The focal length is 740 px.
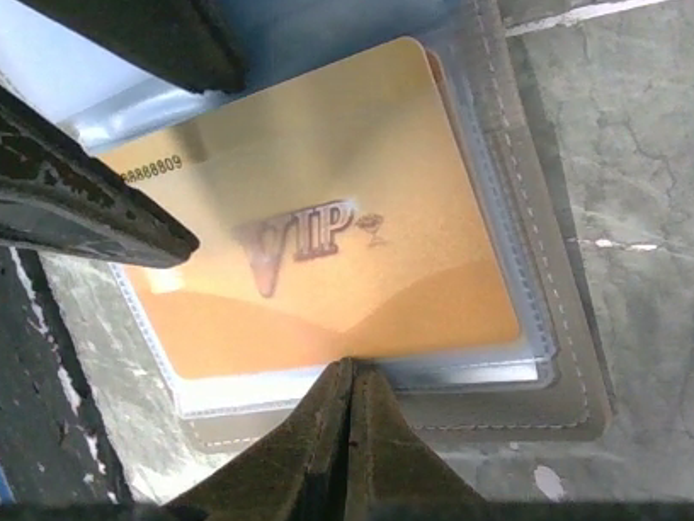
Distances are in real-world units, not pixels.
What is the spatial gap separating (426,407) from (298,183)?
0.051 meters

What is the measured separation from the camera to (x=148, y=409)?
0.203 metres

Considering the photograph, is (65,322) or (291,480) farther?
(65,322)

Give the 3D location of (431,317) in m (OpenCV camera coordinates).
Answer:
(0.015, 0.010, 0.134)

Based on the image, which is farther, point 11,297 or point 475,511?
point 11,297

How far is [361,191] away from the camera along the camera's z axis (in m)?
0.129

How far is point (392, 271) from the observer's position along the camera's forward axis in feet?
0.437

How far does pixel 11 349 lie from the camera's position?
0.228 m

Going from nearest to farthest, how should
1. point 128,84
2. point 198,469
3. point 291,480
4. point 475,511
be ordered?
1. point 475,511
2. point 291,480
3. point 128,84
4. point 198,469

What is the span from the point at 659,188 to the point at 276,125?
0.213ft

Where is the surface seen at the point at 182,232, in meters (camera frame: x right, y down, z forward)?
(-0.027, -0.005, 0.124)

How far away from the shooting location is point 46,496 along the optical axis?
0.823ft

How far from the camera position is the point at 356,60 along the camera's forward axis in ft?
0.396

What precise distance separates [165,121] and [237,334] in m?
0.046

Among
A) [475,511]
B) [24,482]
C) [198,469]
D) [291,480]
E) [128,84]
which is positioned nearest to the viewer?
[475,511]

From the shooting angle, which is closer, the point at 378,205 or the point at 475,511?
the point at 475,511

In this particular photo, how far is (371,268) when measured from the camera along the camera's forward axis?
0.443 ft

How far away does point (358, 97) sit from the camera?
0.123m

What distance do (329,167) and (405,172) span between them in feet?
0.047

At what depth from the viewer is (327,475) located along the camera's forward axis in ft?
0.289

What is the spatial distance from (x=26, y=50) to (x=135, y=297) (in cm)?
5.6

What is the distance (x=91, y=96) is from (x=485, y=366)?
9.6cm

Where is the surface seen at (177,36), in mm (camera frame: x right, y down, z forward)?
(-27, -36, 120)
